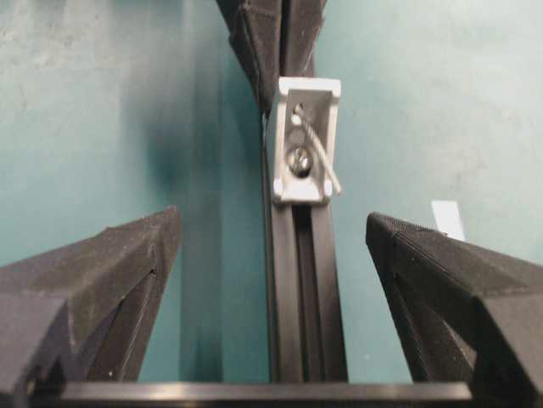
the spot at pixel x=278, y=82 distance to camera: 161 mm
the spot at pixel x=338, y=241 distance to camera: 210 mm
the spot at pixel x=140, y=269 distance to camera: 127 mm
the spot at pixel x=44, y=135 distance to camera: 214 mm
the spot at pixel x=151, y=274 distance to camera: 141 mm
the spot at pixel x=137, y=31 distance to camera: 247 mm
